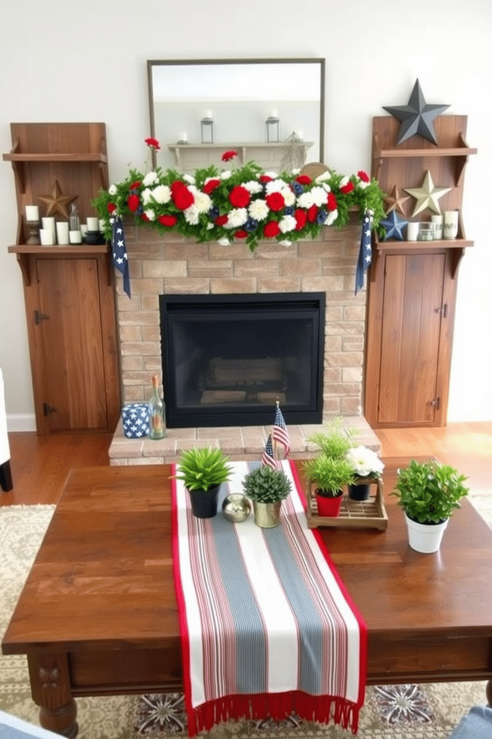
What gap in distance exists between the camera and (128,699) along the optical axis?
1971mm

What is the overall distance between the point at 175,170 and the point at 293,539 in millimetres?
2190

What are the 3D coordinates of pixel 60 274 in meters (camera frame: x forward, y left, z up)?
(3.77, 1.08, 0.55)

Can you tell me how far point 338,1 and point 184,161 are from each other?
117 centimetres

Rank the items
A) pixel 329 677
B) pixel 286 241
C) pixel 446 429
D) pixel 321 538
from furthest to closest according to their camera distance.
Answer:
pixel 446 429 → pixel 286 241 → pixel 321 538 → pixel 329 677

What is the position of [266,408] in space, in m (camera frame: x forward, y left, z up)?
(3.75, -0.12, -0.23)

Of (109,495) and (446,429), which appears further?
(446,429)

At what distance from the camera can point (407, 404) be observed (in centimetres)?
402

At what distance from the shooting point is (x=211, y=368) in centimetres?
379

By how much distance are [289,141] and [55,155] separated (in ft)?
4.15

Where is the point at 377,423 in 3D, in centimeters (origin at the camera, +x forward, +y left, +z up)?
(404, -82, -34)

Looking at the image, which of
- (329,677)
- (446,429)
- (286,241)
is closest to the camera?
(329,677)

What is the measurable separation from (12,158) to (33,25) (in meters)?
0.72

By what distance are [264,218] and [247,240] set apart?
165mm

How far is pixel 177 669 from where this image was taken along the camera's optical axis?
1634 millimetres

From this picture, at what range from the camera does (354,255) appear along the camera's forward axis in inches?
141

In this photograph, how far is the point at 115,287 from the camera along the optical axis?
377 centimetres

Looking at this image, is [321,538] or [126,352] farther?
[126,352]

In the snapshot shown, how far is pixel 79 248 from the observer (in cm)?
354

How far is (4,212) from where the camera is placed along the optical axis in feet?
12.1

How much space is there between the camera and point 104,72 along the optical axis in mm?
3502

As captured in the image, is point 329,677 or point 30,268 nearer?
point 329,677

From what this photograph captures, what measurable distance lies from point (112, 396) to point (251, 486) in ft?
7.11
